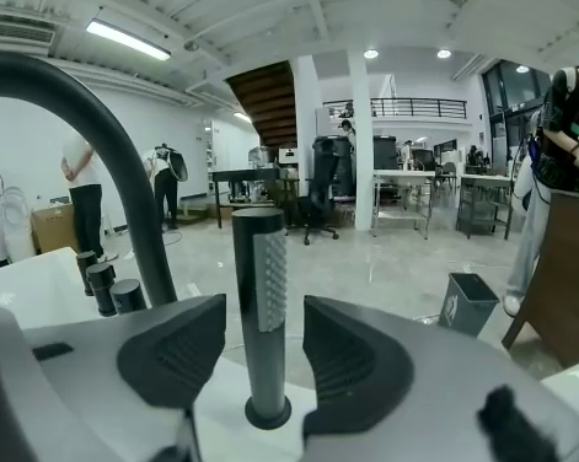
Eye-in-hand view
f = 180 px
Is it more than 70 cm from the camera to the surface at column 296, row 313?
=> Yep.
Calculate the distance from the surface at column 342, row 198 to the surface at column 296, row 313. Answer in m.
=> About 2.108 m apart.
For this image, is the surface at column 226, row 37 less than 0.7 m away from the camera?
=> Nope.
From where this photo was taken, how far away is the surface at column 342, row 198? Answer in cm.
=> Depth: 279.7 cm.
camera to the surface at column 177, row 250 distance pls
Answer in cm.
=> Looks like 192.3 cm.
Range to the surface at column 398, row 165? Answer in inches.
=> 103.5 in.
